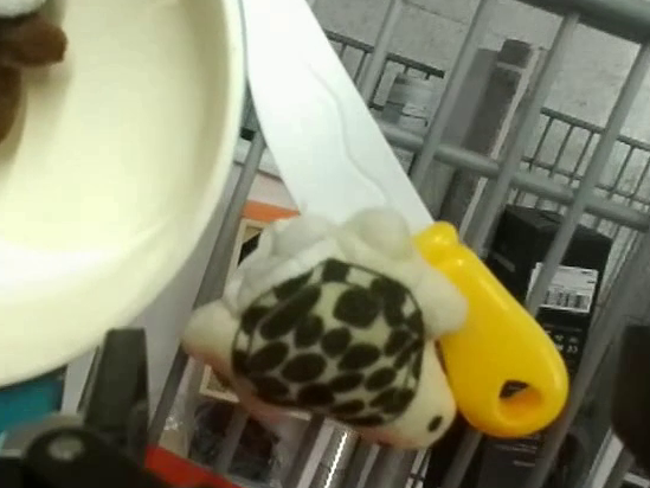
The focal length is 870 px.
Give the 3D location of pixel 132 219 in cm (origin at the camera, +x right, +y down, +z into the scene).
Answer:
(-4.6, -0.6, 20.4)

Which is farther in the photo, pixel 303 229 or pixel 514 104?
pixel 514 104

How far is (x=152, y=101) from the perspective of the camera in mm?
196

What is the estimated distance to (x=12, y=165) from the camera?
8.07 inches

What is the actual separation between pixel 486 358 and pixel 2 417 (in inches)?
4.45

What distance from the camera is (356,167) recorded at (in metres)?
0.21

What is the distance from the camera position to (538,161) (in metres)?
0.85

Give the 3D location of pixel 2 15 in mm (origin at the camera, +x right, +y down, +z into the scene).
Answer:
(-68, -48, 179)

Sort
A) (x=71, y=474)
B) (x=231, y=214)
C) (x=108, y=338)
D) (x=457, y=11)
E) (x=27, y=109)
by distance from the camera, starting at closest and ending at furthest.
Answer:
(x=71, y=474)
(x=108, y=338)
(x=27, y=109)
(x=231, y=214)
(x=457, y=11)

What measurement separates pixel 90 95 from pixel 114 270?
42 millimetres

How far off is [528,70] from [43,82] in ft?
2.03

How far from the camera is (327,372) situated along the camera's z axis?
197 millimetres

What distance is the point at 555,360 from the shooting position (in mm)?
216

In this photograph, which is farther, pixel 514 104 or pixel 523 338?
pixel 514 104

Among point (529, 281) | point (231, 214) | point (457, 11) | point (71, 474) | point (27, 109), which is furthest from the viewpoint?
point (457, 11)

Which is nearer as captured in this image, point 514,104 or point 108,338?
point 108,338

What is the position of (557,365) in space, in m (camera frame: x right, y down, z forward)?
(0.055, 0.029, 0.216)

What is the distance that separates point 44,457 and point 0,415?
6.6cm

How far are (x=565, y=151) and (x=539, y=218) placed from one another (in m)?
0.09

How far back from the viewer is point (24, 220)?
0.684 ft

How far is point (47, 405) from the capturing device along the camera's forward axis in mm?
174

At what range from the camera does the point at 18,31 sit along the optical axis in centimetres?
17.9

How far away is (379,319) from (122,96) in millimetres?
78
